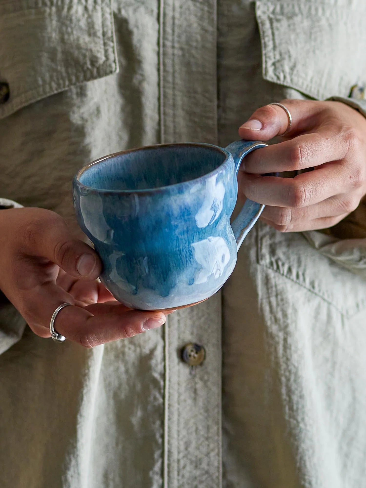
The distance between the camera and the mug handle comes out to 41.3 cm.
Lengthwise, the silver ring at x=52, y=324 comes in at around 2.1 cm.
The span of the blue ceramic mug from edge to edge is 10.5 cm.
As the crow flies, the blue ceramic mug at x=165, y=221 to the mug handle at x=248, y=205 is 10.2 cm.
Tip to tip, the mug handle measures about 6.4 cm.
From the lens, the blue ceramic mug is about 32.5 cm away.
